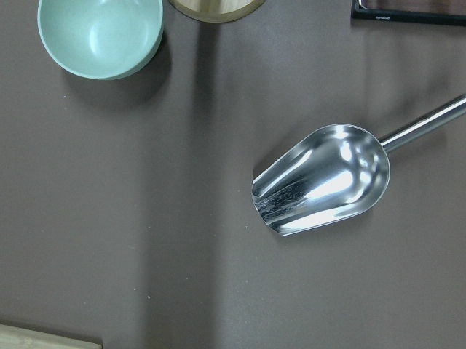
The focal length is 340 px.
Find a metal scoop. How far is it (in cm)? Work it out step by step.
Location: (323, 179)
Opposite edges: (352, 125), (376, 202)
Size in the image = sqrt((376 - 352)^2 + (202 - 125)^2) = 81 px
Physical size ≈ 8.3 cm
Distance from the camera = focal length * physical size / size in the image = 340 * 8.3 / 81 = 34.8 cm
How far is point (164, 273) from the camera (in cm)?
40.0
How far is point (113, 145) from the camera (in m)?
0.405
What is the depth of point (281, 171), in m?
0.369
